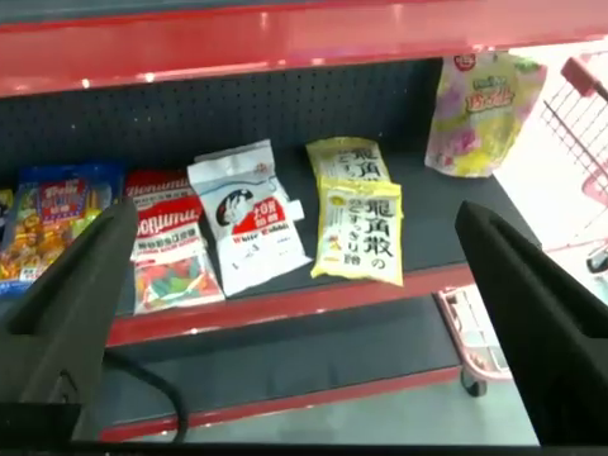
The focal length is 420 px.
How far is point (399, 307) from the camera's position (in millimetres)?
1055

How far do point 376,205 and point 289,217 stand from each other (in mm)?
149

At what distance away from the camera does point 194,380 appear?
90.2 centimetres

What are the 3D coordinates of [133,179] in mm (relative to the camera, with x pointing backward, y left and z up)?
(-707, 298, 85)

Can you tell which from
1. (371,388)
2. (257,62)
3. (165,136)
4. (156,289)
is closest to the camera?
(257,62)

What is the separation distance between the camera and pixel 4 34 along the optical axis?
0.776ft

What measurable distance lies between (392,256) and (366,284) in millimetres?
56

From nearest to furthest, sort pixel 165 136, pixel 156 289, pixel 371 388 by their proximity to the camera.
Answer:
pixel 156 289 → pixel 165 136 → pixel 371 388

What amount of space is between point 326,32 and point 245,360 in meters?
0.799

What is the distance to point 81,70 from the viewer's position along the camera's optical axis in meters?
0.255

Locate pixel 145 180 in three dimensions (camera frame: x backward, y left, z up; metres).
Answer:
(-0.703, 0.276, 0.082)

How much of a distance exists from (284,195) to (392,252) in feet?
0.617

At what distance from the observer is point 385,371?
96.4cm

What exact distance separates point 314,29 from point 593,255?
1.290 meters

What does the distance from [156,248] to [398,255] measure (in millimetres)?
358

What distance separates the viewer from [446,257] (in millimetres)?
680

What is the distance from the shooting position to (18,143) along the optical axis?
0.632 metres

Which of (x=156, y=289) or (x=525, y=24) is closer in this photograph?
(x=525, y=24)

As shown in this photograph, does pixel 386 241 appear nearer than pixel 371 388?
Yes

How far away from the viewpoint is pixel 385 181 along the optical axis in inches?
28.94

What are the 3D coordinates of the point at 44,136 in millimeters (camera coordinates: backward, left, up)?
(-635, 416, 148)

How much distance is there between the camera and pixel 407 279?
65.7 cm

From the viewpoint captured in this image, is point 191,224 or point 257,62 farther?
point 191,224
